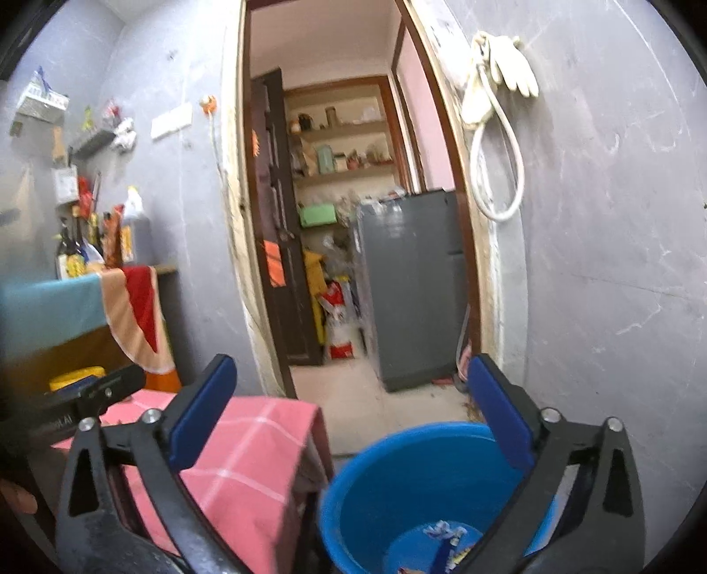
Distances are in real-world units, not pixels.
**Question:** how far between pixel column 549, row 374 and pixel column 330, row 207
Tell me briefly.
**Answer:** I get 160.7 cm.

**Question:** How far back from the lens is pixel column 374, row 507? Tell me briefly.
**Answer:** Pixel column 374, row 507 sits about 29.4 cm away.

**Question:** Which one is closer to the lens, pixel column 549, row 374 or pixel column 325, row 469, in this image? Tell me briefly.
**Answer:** Pretty sure it's pixel column 325, row 469.

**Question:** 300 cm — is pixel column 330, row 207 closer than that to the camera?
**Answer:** Yes.

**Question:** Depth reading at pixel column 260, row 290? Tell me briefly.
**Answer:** That's 77.4 cm.

